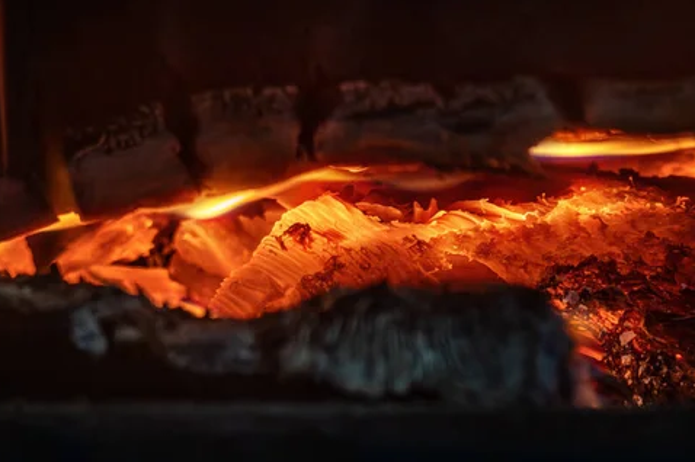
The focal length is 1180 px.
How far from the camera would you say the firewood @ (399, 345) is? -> ~0.488 m
